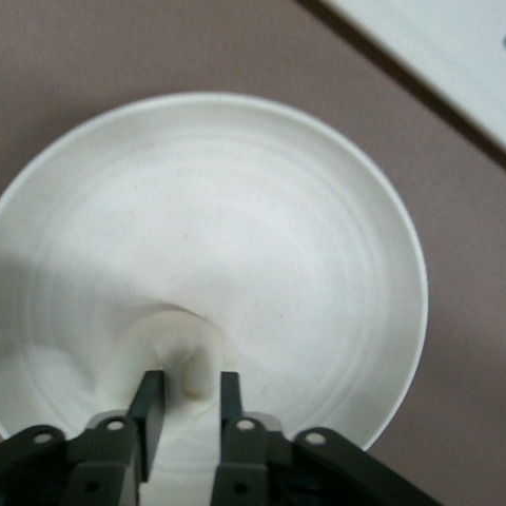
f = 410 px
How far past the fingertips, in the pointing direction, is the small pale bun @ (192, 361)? 1 cm
